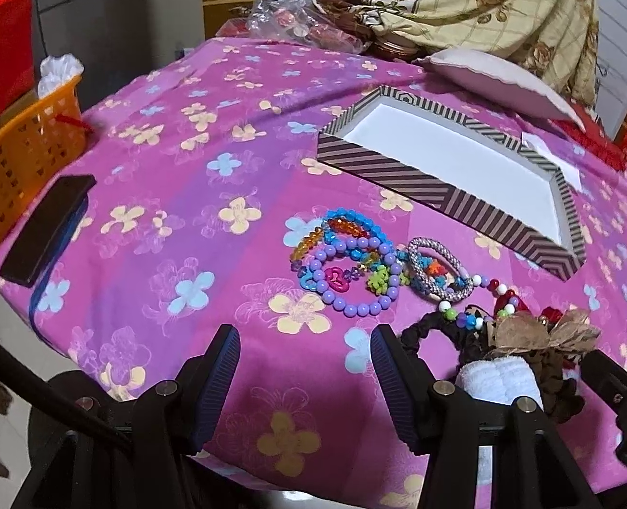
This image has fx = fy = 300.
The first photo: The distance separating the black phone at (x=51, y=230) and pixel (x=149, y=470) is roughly 318 mm.
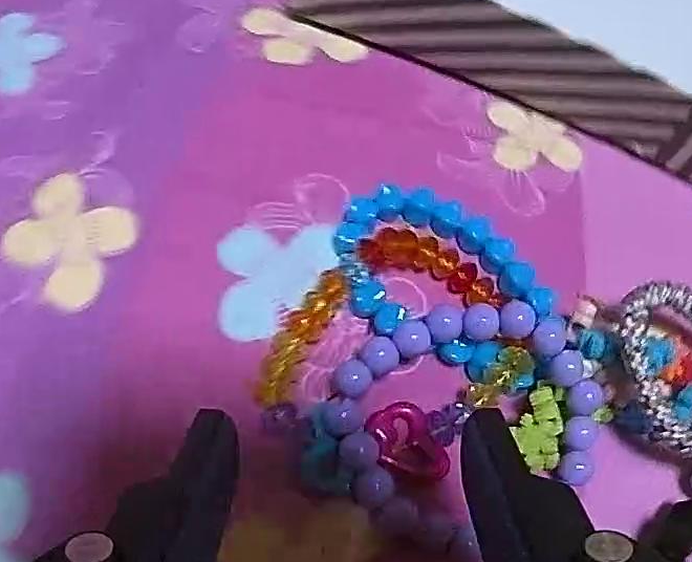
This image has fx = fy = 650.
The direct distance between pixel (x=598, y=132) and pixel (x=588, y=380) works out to 107 mm.
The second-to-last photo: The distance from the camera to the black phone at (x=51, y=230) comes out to 226 mm.
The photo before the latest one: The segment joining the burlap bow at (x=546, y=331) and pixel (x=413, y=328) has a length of 115 mm.
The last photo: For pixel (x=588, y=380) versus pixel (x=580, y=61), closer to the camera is pixel (x=588, y=380).
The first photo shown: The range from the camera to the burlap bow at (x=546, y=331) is 172 mm.
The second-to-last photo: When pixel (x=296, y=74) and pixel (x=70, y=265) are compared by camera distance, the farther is pixel (x=296, y=74).
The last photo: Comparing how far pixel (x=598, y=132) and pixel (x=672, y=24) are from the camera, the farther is pixel (x=672, y=24).
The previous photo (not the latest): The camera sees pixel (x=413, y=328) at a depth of 190 mm.
